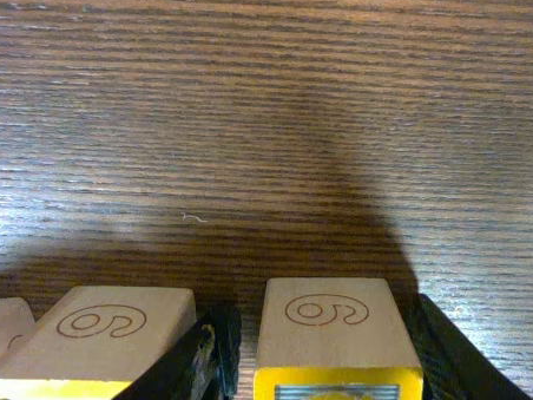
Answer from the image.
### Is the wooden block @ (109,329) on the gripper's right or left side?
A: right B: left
B: left

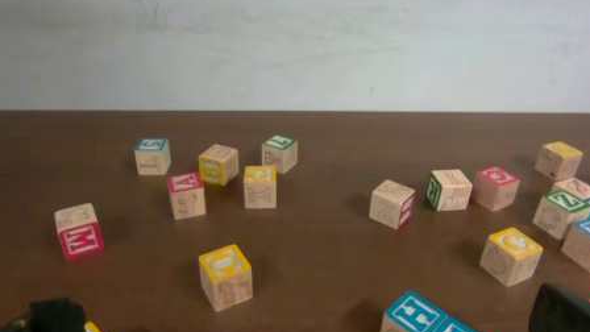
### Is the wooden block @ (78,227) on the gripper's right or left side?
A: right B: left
B: left

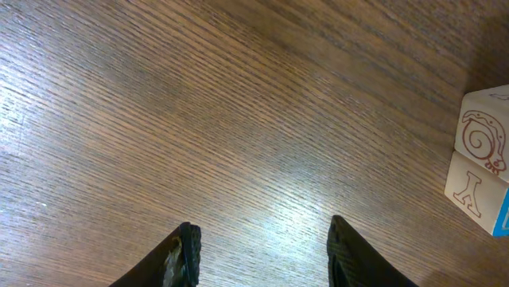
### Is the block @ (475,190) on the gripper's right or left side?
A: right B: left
A: right

